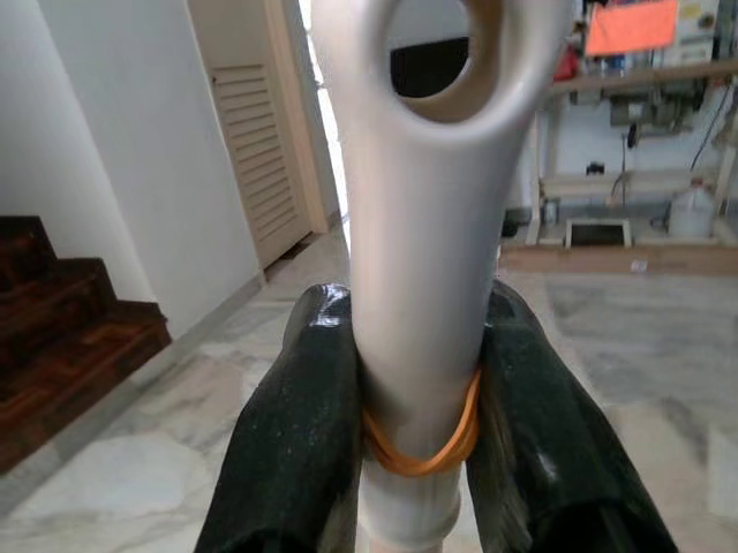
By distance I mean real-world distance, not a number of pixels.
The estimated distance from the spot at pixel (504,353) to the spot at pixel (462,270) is 18 mm.
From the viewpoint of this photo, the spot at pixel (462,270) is 61 mm away.
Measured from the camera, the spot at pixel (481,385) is 71 mm away.
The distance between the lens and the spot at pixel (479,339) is 69 mm.
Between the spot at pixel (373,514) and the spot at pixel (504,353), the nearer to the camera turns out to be the spot at pixel (504,353).
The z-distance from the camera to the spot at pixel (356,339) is 71 mm.
